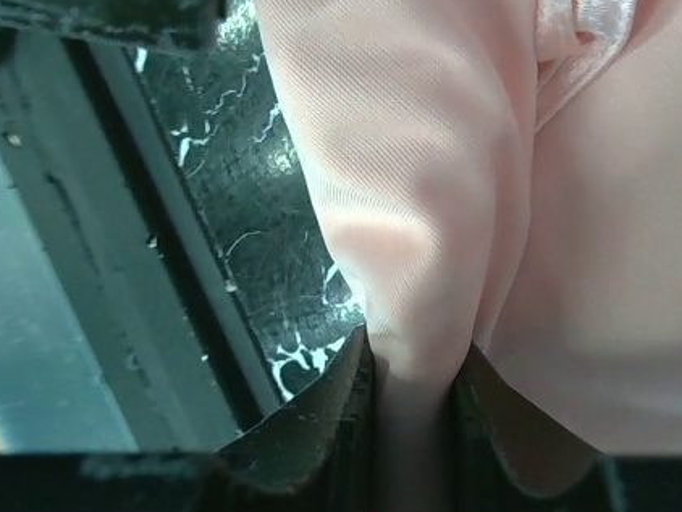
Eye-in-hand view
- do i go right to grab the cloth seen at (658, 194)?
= Yes.
